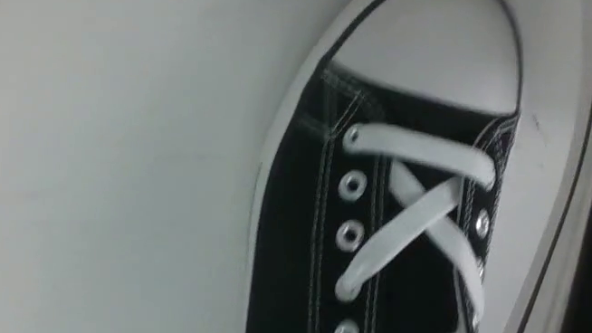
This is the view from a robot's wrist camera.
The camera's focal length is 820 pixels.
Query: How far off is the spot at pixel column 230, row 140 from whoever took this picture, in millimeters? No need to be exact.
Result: 340
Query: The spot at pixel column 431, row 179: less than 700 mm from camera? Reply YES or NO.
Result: YES
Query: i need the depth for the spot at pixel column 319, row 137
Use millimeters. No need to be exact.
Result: 304
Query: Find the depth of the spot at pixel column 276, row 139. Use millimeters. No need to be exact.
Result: 330
